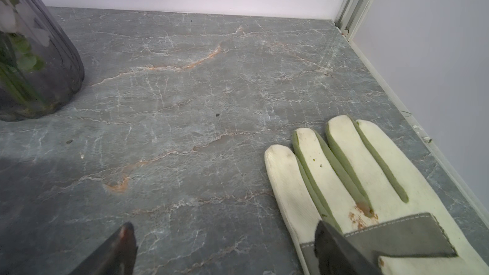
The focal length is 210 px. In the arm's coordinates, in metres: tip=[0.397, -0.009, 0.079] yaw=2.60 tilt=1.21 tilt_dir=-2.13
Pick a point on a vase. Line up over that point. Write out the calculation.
Vase: at (3, 57)
Spot straight below the gripper: (220, 267)
Offset right in the picture ~ -0.181 m
Offset up in the picture ~ 0.119 m
Picture right, in the arm's axes = (cos(yaw), sin(yaw)) = (cos(2.60), sin(2.60)) = (-0.857, 0.516)
Picture up, in the arm's axes = (-sin(yaw), cos(yaw)) = (-0.516, -0.857)
Move = offset right * picture right + offset up * picture up = -0.181 * (-0.857, 0.516) + 0.119 * (-0.516, -0.857) = (0.094, -0.195) m
Target = tip + move = (0.397, -0.009) + (0.094, -0.195) = (0.491, -0.204) m
Length of the move = sqrt(0.094**2 + (-0.195)**2) = 0.216 m
Already lined up (within 0.02 m)? 0.216 >= 0.02, so no
